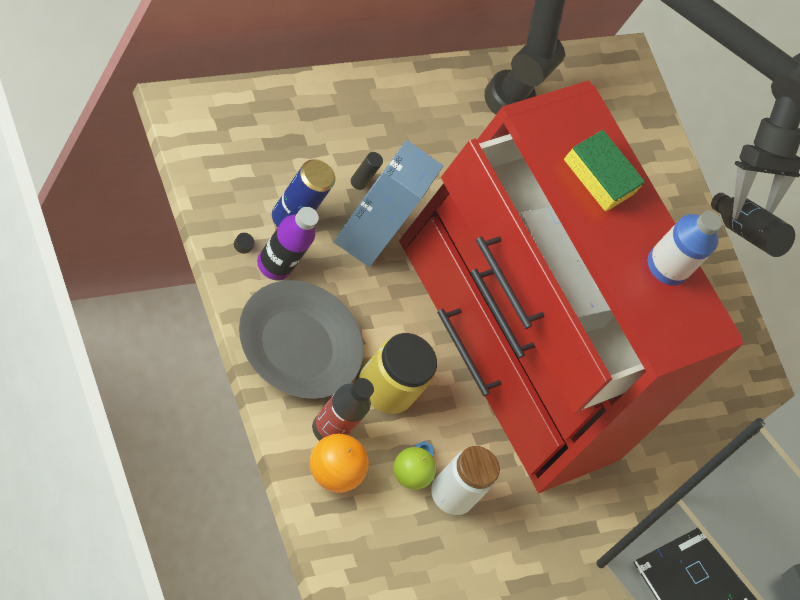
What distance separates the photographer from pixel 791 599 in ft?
12.09

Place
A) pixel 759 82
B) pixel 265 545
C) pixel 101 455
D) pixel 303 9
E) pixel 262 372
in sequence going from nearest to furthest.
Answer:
pixel 101 455
pixel 262 372
pixel 303 9
pixel 265 545
pixel 759 82

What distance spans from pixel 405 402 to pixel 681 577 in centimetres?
47.8

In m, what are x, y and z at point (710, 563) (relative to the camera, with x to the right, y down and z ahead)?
(0.452, 0.384, 3.941)

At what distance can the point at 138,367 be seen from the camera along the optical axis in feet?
15.55

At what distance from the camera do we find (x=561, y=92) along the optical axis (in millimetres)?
3765

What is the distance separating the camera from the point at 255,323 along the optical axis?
12.642ft

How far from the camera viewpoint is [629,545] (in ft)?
12.84

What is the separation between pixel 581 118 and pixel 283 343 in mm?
533

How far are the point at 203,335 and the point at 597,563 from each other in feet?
3.84

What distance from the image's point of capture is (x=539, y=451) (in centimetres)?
385.7

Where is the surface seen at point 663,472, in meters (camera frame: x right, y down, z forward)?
(0.390, 0.256, 4.011)

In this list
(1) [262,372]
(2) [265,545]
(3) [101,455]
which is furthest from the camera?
(2) [265,545]

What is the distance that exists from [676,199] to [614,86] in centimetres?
21.4

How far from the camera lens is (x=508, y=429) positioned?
3.91 metres

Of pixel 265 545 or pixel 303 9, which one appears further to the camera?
pixel 265 545

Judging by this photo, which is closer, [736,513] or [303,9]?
[736,513]

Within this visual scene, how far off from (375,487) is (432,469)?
0.279 ft

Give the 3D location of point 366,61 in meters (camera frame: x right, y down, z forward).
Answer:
(-0.052, -0.367, 4.162)

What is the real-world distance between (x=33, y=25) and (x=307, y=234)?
1.36 meters

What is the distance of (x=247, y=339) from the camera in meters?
3.83

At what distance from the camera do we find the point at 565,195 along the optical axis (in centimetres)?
368.3
